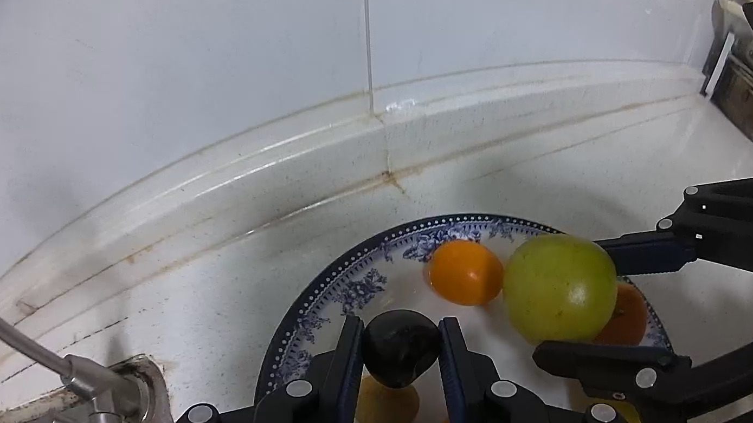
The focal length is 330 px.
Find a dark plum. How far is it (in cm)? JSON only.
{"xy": [399, 342], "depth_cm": 10.4}
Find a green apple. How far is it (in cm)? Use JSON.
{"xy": [559, 279], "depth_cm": 10.9}
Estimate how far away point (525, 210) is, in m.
0.218
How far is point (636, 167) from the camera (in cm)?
25.6
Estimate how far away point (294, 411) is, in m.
0.068
